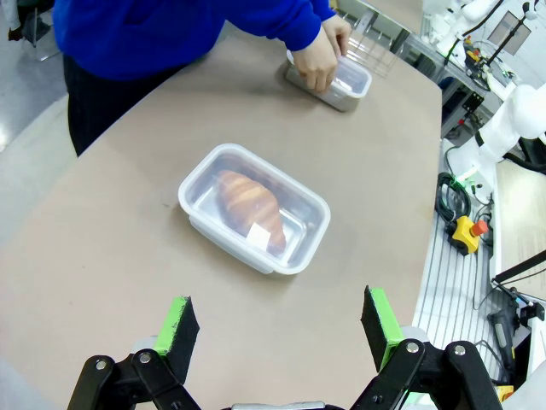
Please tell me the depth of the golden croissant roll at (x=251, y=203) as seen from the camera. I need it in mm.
419 mm
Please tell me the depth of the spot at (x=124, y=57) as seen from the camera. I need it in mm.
453 mm
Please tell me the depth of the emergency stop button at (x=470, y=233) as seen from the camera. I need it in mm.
715 mm
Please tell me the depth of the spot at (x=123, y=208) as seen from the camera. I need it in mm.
403 mm
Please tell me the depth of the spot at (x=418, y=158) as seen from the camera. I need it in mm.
661 mm
